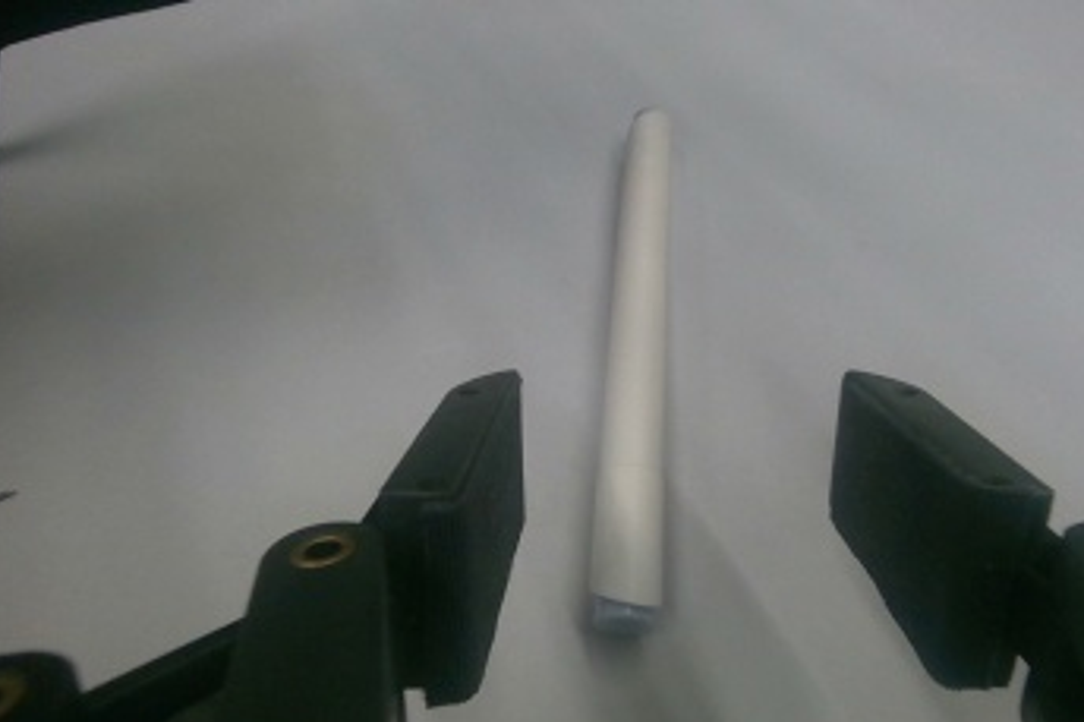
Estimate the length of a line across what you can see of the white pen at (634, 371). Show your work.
Real size ≈ 1.3 cm
Endpoints: (605, 371), (665, 372)
Size in pixels = sqrt((665 - 605)^2 + (372 - 371)^2) = 60 px
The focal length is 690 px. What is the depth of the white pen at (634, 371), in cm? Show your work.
Distance = focal length * real size / size in pixels = 690 * 1.3 / 60 = 14.9 cm
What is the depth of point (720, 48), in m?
0.237
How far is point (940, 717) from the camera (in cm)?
11.1
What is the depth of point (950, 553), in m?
0.073
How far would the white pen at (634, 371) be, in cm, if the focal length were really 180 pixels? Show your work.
Distance = focal length * real size / size in pixels = 180 * 1.3 / 60 = 3.9 cm
